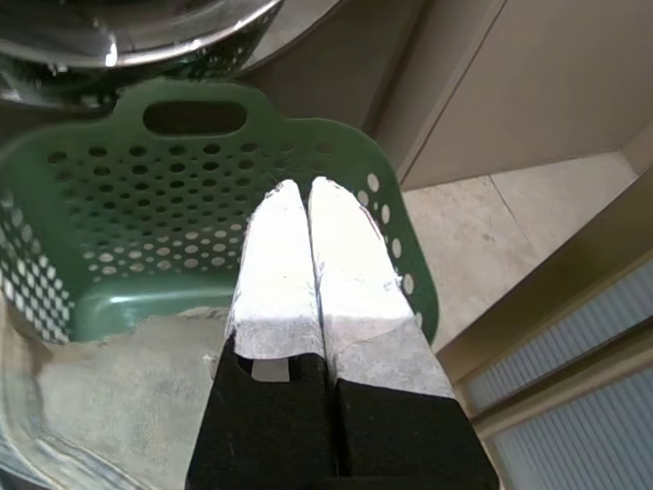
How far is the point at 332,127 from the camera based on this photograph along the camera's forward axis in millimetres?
590

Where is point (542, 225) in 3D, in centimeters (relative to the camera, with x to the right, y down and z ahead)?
(33.4, -3.2, 95.4)

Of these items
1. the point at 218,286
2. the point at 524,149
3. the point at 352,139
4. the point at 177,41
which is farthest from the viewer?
the point at 524,149

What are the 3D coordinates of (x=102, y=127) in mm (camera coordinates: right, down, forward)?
(-212, -111, 524)

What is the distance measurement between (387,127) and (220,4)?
36.5 centimetres

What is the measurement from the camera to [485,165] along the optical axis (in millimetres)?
924

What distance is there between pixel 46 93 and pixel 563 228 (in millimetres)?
785

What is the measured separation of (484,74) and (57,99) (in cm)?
48.8

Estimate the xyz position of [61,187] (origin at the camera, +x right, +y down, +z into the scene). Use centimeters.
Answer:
(-27.0, -5.9, 56.4)

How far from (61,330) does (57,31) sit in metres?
0.358

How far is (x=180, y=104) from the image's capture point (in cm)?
52.8

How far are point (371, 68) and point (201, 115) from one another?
9.19 inches

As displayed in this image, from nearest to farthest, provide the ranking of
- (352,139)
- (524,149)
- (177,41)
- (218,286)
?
(177,41) → (352,139) → (218,286) → (524,149)

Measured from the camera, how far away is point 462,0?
0.627 meters

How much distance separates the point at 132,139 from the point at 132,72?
0.220ft

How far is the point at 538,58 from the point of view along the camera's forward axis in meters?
0.726

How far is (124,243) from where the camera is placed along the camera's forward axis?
26.64 inches

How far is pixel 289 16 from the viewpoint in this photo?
0.533 m

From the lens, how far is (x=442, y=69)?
0.703m

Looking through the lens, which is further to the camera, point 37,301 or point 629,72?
point 629,72

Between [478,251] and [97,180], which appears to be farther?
[478,251]

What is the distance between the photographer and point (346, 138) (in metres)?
0.596

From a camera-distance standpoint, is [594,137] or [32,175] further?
[594,137]
